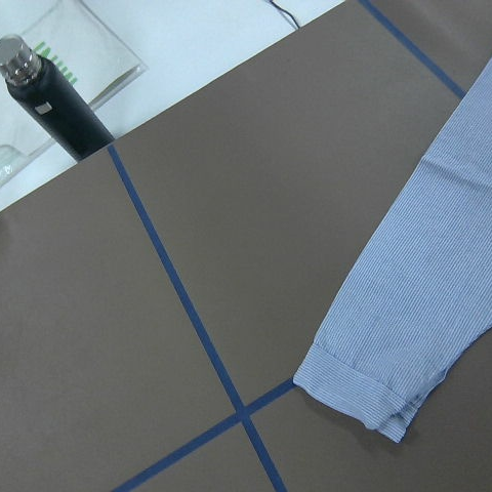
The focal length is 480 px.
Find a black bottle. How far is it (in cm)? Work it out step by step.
Pixel: (38, 86)
Opposite edges: (31, 115), (66, 79)
Apparent span = √((66 − 31)² + (115 − 79)²) = 50 px
Real span ≈ 6.8 cm
Depth = focal length × real span ÷ apparent span = 480 × 6.8 ÷ 50 = 65.3 cm
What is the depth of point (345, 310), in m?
0.501
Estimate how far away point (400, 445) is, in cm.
44.3
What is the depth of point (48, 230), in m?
0.624
